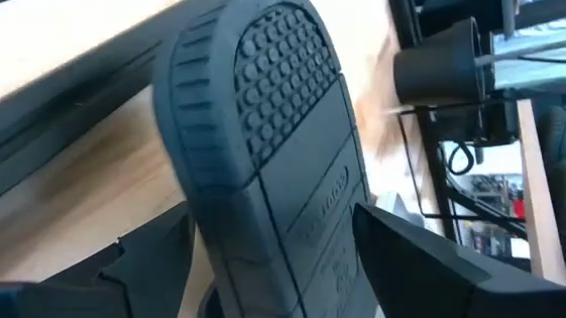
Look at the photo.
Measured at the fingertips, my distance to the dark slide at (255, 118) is 4.2 cm.
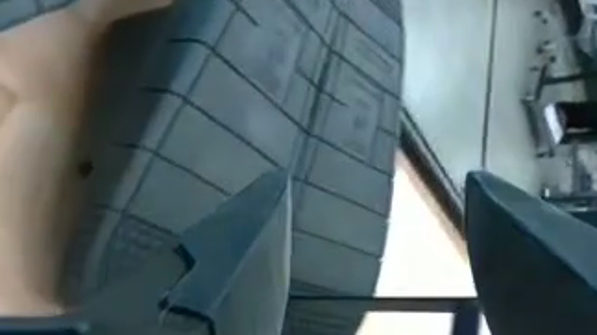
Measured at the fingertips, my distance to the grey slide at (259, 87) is 16.3 cm.
